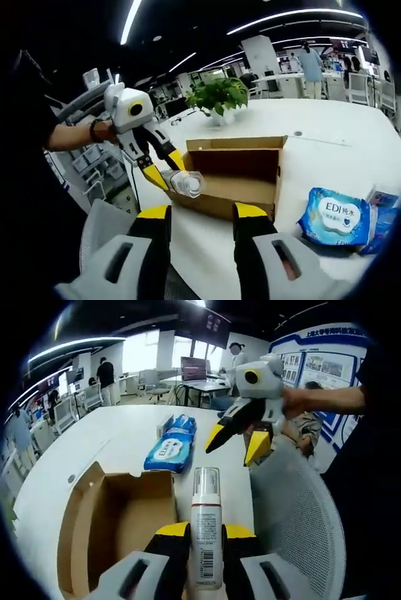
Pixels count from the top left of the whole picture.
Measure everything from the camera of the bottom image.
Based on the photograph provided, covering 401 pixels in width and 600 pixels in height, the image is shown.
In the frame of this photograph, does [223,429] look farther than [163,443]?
No

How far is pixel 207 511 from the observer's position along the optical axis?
0.345ft

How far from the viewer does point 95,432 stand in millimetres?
494

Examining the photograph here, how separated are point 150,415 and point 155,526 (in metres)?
0.594

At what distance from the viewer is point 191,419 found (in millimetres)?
507

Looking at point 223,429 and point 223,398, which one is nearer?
point 223,429

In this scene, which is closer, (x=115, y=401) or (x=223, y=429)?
(x=223, y=429)

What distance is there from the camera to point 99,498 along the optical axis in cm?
18.8

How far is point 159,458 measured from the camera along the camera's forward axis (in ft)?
1.130

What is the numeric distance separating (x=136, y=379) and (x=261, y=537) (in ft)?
14.747

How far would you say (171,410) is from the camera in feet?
2.353

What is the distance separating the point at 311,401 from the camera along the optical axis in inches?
7.41

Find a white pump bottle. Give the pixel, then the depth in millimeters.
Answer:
[206,531], 95 millimeters

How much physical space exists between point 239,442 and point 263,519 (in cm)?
32.5

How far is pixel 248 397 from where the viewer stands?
20.3cm

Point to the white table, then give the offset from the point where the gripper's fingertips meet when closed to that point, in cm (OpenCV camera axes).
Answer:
(113, 434), offset (-42.2, -18.0, 35.8)

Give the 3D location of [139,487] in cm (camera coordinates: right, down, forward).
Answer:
(-14.5, 5.4, 25.6)

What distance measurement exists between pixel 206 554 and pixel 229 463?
1.138 feet

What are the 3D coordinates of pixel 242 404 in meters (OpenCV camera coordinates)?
(0.062, -0.099, 0.202)
